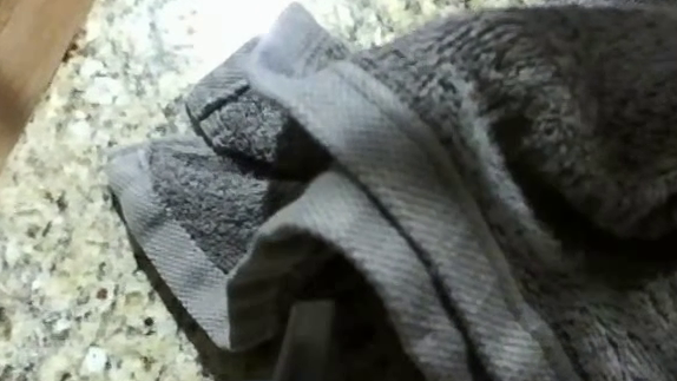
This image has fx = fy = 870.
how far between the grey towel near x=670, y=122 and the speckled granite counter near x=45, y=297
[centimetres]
approx 22.9 centimetres
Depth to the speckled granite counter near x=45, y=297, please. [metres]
Around 0.325 metres.
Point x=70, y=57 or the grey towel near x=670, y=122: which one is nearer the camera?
Should be the grey towel near x=670, y=122.
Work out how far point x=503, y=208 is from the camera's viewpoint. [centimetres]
Estimated at 20.9 centimetres.
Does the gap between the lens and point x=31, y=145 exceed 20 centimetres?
Yes
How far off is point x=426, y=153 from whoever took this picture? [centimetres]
Around 20.9 centimetres.
